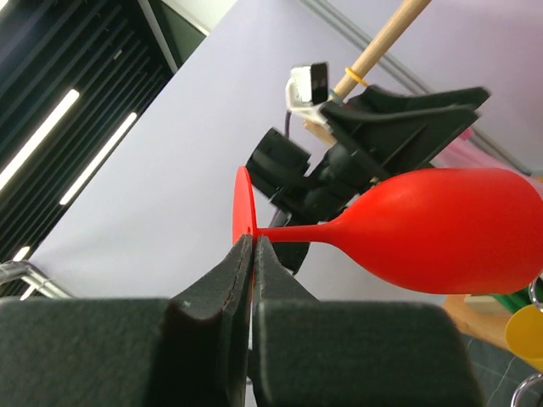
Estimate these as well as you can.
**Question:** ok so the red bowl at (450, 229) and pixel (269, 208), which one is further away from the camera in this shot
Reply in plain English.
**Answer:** Farther: pixel (269, 208)

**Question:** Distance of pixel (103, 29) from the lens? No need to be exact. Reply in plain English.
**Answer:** Its depth is about 7 feet.

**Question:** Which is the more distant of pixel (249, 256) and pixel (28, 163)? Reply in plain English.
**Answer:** Pixel (28, 163), I'd say.

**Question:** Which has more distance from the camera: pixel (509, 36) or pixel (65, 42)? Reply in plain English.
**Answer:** It would be pixel (65, 42).

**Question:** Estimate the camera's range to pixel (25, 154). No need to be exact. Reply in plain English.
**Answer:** The camera is 7 feet from pixel (25, 154).

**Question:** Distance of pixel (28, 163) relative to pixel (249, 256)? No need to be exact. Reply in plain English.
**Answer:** That's roughly 9 feet.

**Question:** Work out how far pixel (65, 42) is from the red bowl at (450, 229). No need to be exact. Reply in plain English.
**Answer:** 8 feet or so.

